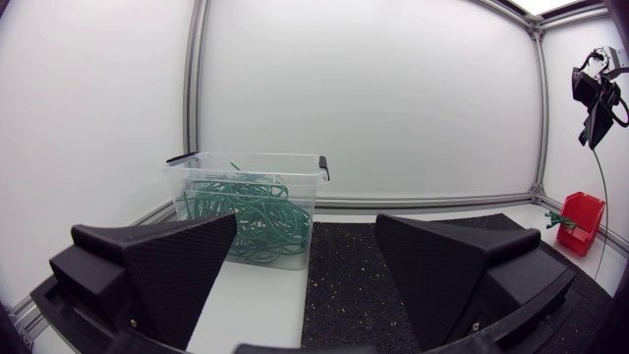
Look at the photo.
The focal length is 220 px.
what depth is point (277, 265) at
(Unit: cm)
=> 35.0cm
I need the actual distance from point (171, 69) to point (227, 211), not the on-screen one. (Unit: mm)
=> 441mm
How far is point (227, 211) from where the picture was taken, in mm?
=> 327mm
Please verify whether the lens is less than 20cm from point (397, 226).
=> yes
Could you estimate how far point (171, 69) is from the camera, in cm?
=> 49.3cm
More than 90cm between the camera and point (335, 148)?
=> no
